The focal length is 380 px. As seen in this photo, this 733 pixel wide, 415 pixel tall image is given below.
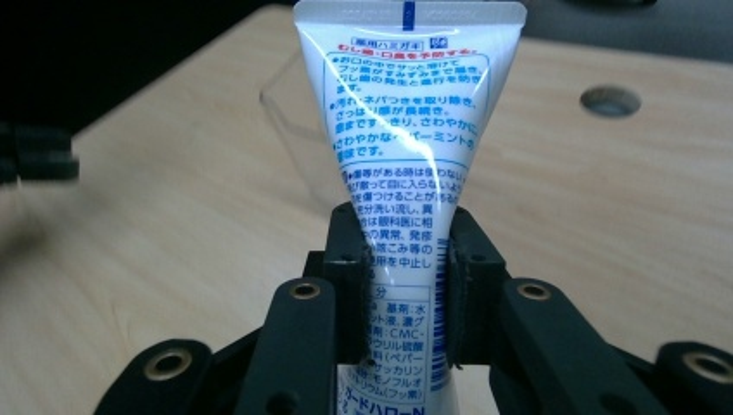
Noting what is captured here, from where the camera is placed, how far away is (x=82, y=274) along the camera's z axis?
332 mm

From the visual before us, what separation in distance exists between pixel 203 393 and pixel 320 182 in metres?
0.262

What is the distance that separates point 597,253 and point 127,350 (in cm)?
34.2

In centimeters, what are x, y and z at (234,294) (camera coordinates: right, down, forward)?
(-10.1, 6.7, 28.8)

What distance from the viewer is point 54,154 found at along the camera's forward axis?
34.4cm

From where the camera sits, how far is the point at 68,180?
0.332m

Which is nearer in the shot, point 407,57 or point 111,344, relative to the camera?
point 407,57

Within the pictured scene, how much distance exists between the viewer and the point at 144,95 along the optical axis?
0.525 meters

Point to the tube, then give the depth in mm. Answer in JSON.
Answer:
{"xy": [407, 173], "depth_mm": 86}

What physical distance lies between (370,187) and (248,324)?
0.723ft

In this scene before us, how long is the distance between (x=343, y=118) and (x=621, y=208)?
267 mm

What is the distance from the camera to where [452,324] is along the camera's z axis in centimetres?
8.2

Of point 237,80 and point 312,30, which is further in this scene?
point 237,80

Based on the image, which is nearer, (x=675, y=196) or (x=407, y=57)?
(x=407, y=57)

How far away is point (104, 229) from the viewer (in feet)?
1.198

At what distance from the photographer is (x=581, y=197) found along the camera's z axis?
28.5 centimetres

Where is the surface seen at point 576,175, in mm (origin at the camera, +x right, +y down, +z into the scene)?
(169, -25, 300)

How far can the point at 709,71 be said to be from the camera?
1.140 feet
